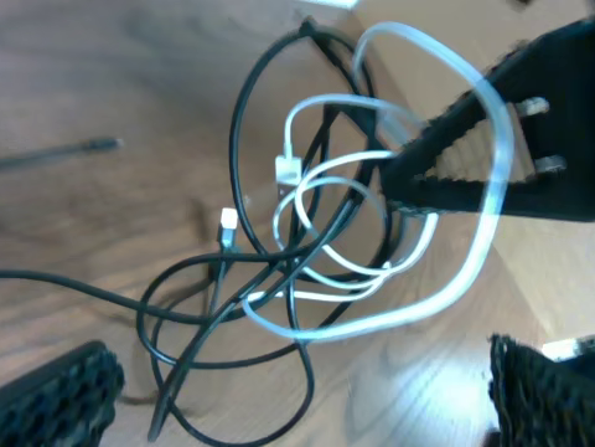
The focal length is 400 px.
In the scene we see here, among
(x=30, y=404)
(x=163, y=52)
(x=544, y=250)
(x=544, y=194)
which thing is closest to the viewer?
(x=30, y=404)

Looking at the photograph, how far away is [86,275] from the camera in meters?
0.302

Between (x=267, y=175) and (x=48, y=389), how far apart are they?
40.6 cm

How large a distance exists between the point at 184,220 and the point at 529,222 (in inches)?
26.95

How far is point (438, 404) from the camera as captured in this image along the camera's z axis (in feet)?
1.645

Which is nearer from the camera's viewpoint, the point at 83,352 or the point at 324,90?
the point at 83,352

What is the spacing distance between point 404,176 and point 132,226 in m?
0.253

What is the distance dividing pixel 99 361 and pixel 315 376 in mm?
332

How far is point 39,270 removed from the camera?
284mm

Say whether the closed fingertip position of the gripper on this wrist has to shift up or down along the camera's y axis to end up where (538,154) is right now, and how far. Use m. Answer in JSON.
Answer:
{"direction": "up", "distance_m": 0.058}

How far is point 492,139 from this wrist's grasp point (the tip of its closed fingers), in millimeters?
107

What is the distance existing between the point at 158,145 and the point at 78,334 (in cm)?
18.7

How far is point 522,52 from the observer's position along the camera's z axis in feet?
0.442

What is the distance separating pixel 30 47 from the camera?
1.139 ft

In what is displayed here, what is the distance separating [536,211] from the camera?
0.144 m

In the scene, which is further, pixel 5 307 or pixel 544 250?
pixel 544 250

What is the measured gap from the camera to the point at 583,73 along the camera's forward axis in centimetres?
12.5

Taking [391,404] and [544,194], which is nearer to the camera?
[544,194]

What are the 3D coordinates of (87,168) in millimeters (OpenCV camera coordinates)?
(-173, -45, 336)

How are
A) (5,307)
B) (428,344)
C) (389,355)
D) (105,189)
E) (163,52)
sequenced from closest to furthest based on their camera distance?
(5,307) → (105,189) → (163,52) → (389,355) → (428,344)

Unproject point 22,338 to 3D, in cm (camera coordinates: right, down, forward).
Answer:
(-17.6, 7.4, 26.2)

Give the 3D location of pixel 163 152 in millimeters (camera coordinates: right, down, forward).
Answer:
(-128, -68, 390)

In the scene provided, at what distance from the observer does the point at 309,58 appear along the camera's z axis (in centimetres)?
64.6

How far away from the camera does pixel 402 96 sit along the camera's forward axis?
2.712ft

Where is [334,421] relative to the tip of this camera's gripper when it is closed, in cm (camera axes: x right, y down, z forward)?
(3.4, 15.9, 29.4)

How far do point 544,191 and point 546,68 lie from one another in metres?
0.042

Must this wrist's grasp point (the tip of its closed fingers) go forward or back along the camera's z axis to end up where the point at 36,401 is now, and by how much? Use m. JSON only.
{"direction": "back", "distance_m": 0.024}
